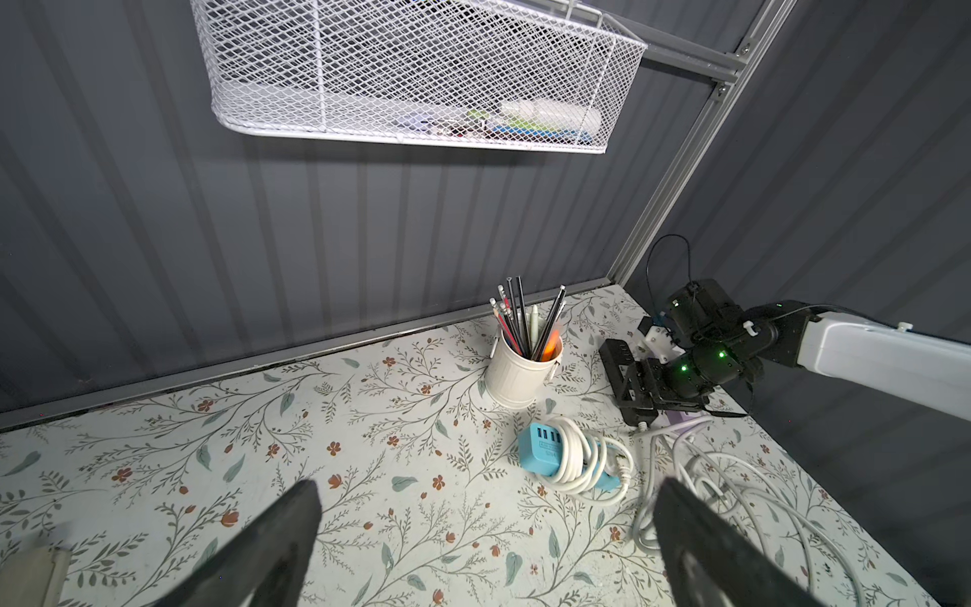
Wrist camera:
The blue power strip at (541, 447) closer than 890 mm to the fingertips?
Yes
